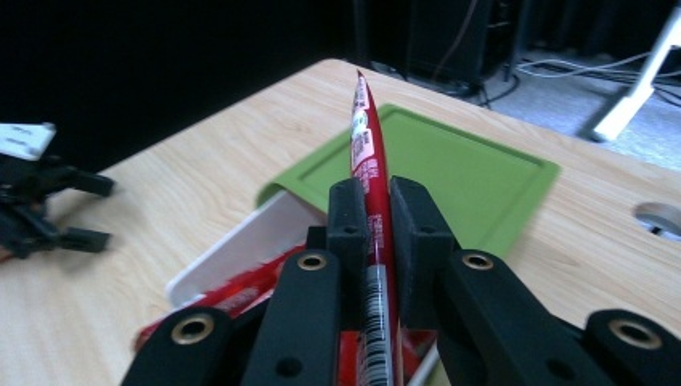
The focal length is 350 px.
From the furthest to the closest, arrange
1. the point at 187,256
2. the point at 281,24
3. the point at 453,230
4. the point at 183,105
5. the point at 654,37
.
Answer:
the point at 654,37 > the point at 281,24 > the point at 183,105 > the point at 187,256 > the point at 453,230

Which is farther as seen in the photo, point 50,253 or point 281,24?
point 281,24

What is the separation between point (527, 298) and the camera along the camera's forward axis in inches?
2.33

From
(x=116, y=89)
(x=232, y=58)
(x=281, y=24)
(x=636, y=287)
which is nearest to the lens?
(x=636, y=287)

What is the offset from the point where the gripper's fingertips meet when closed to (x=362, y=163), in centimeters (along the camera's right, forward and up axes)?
(-0.1, 0.8, 1.7)

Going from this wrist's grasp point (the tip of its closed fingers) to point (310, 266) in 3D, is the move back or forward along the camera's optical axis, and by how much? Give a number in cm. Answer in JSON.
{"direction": "back", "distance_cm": 4.2}

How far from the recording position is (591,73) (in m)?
1.697

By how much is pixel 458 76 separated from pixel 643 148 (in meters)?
0.779

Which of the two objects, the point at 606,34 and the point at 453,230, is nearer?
the point at 453,230

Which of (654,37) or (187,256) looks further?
(654,37)

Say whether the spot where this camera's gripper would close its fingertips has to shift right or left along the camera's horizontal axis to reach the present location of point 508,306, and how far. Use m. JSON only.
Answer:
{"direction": "right", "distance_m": 0.019}

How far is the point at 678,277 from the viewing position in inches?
11.40

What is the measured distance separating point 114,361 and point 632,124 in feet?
5.870

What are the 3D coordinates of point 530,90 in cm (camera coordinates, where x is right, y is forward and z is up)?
(90.1, 163.9, 48.0)

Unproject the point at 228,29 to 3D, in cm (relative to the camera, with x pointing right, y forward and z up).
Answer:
(-36.7, 114.8, 53.8)

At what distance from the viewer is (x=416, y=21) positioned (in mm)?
1708

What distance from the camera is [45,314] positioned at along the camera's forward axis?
1.047 ft

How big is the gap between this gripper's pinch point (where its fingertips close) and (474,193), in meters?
0.121

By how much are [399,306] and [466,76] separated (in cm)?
174.9

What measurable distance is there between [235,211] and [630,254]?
0.388 metres

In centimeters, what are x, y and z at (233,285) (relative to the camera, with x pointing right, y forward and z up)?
(-6.6, 21.7, -5.8)

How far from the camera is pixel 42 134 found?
0.333 meters

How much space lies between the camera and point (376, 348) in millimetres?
73

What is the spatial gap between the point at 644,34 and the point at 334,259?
7.292ft

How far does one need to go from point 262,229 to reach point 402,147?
0.112 meters

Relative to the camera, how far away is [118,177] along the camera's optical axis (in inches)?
18.14

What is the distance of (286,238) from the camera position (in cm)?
25.5
